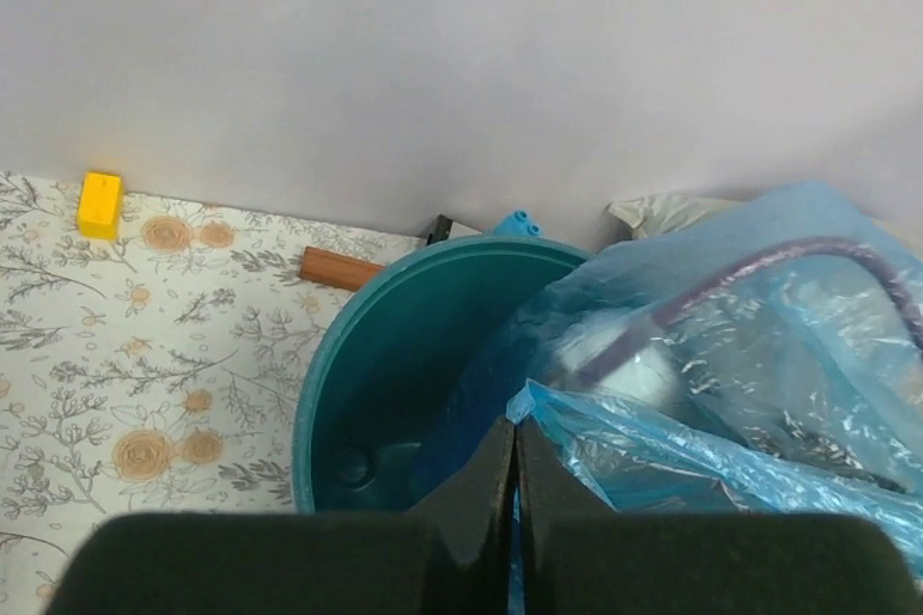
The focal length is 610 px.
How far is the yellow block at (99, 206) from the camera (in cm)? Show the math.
Physical span ≈ 5.4 cm
Edges: (95, 236), (104, 175)
Span in the image = √((104 − 95)² + (236 − 175)²) = 62 px
Distance from the camera = focal length × physical span / span in the image = 610 × 5.4 / 62 = 53.1 cm
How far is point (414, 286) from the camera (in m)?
0.319
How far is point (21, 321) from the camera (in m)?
0.460
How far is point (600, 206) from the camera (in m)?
0.655
